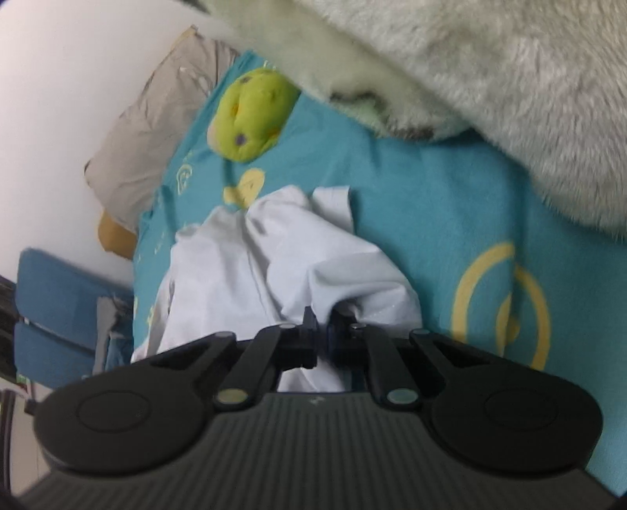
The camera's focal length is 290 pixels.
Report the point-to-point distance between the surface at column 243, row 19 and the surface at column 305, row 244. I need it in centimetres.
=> About 16.3 centimetres
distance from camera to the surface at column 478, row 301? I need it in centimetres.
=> About 11.8 centimetres
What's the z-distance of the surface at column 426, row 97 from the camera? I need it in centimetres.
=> About 11.5 centimetres
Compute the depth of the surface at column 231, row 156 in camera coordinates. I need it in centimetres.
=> About 36.3 centimetres
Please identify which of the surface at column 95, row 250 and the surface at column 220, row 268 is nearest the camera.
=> The surface at column 220, row 268
